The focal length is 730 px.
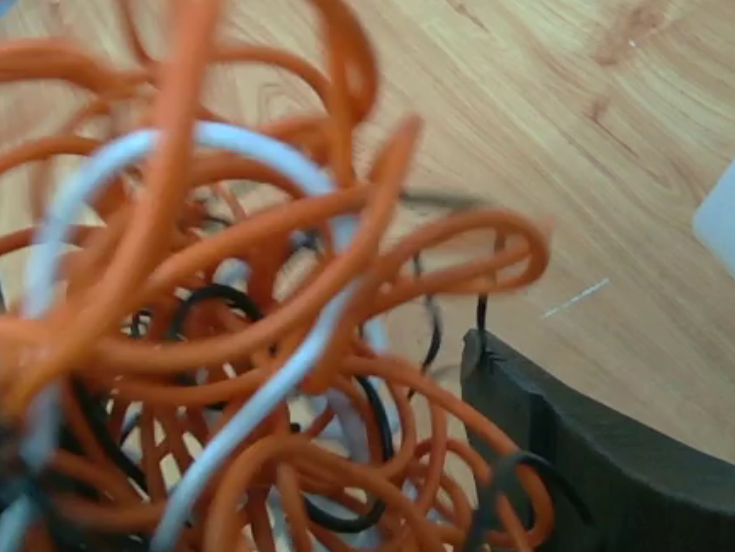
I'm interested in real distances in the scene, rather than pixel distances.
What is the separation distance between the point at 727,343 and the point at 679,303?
0.016 meters

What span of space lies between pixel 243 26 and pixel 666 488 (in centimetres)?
31.8

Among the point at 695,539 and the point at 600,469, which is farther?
the point at 600,469

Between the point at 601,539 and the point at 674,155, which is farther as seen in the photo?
the point at 674,155

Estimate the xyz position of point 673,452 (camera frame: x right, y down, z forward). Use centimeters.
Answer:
(3.6, 2.1, 8.9)

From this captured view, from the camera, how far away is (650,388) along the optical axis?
21.0cm

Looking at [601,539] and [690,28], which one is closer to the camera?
[601,539]

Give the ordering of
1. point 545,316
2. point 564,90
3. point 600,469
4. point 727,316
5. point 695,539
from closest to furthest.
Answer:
point 695,539 < point 600,469 < point 727,316 < point 545,316 < point 564,90

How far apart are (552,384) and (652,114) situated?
155 millimetres

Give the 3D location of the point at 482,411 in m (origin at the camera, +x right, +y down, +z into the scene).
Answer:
(0.020, 0.024, 0.134)

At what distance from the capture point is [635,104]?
0.242 metres

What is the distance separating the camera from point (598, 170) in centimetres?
23.9

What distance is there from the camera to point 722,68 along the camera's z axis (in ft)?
0.765

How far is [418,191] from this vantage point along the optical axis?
0.872 feet

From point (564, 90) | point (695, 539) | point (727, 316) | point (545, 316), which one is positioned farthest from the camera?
point (564, 90)

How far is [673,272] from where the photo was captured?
0.218 m

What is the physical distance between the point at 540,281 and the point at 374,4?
0.491ft

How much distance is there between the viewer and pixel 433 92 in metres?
0.279

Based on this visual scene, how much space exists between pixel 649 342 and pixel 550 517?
0.130 metres

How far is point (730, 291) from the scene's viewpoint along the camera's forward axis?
210 mm

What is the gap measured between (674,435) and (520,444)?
0.111 m

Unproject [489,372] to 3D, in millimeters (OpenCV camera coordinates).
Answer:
(21, 17, 128)

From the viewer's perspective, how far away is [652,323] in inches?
8.50
